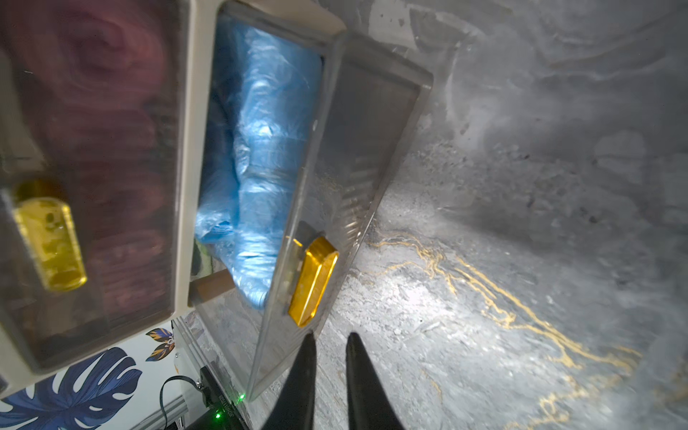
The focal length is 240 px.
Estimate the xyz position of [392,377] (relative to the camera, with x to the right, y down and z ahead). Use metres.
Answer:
(0.040, 0.105, 0.163)

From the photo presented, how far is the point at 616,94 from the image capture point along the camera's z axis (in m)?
0.080

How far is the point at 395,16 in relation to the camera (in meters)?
0.122

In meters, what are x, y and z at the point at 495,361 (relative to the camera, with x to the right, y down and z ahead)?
(0.080, 0.069, 0.118)

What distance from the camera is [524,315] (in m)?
0.107

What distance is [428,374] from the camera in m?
0.144

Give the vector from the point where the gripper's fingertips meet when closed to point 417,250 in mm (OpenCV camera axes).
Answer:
(47, -30, 40)

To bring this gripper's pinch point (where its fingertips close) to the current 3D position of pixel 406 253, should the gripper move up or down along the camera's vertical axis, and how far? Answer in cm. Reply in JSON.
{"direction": "up", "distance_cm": 2.7}

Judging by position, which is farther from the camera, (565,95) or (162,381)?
(162,381)

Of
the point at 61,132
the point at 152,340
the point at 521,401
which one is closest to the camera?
the point at 61,132

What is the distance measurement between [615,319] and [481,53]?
0.109m

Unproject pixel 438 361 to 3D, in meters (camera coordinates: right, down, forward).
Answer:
(0.061, 0.081, 0.138)

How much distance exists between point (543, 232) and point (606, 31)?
0.216 ft

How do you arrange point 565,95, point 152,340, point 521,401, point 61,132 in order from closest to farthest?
point 61,132 → point 565,95 → point 521,401 → point 152,340

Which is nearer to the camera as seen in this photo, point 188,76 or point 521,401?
point 188,76

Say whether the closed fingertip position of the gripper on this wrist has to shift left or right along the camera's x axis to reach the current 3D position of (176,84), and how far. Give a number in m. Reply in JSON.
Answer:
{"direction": "left", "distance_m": 0.048}

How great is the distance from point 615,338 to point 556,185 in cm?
5.7

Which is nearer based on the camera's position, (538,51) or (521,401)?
(538,51)

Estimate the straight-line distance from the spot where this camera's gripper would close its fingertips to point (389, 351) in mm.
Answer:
84

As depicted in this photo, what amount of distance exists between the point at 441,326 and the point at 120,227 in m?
0.155

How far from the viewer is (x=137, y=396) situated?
1.897 ft

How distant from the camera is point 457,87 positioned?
10.9 centimetres

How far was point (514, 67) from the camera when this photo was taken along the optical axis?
9.5 centimetres

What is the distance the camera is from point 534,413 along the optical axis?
0.111 m

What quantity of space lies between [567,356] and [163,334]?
74.8 centimetres

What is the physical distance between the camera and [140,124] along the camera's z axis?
0.073 meters

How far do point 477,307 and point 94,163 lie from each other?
0.531ft
